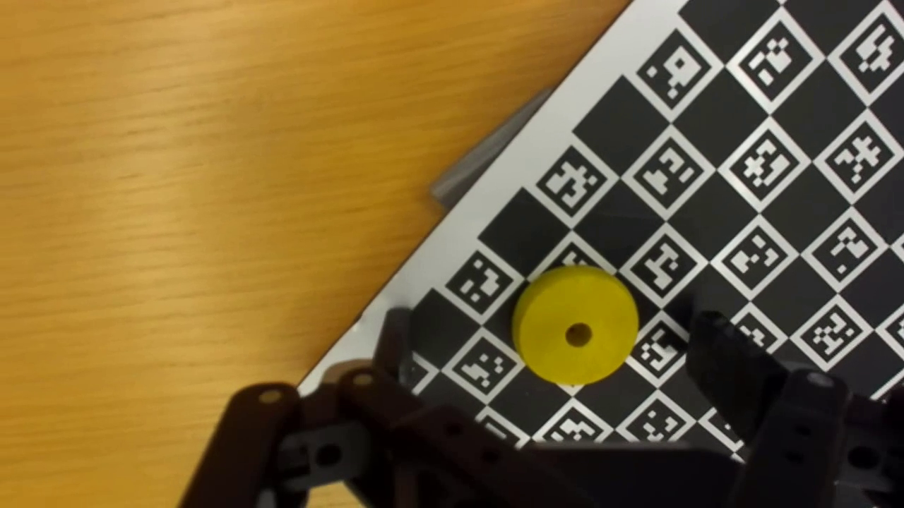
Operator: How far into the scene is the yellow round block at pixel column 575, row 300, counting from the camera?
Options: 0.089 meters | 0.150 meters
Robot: 0.150 meters
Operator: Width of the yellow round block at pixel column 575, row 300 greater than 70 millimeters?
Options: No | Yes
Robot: No
